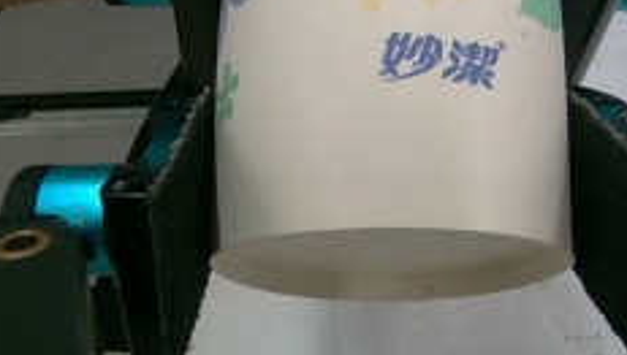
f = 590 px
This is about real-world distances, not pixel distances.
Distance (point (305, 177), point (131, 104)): 1534 millimeters.
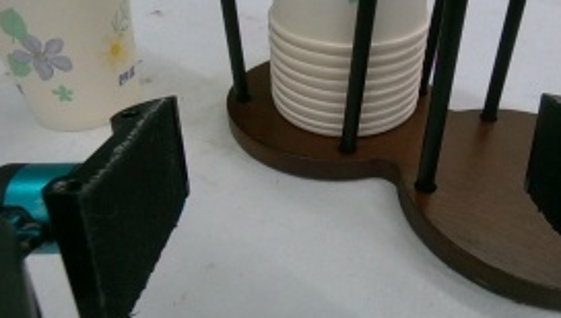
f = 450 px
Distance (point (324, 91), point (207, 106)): 82 millimeters.
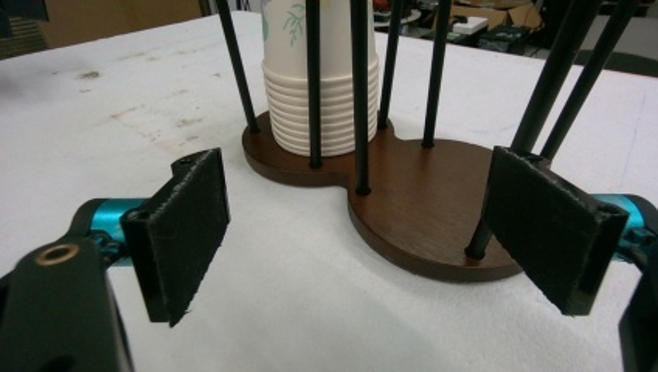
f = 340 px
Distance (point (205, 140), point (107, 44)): 378 millimeters.
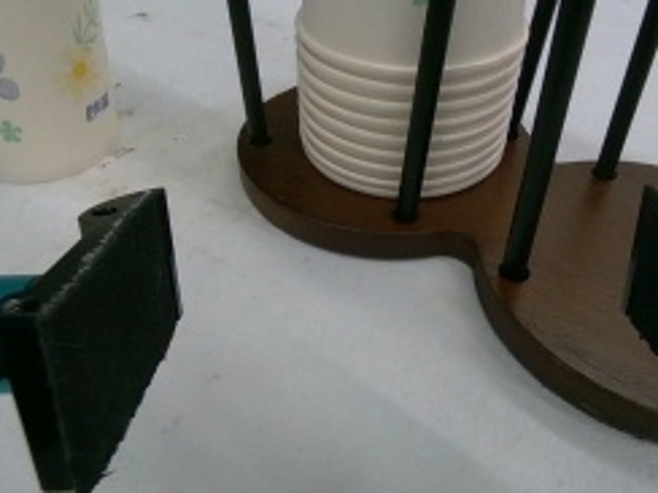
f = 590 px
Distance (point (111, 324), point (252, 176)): 118 millimeters.
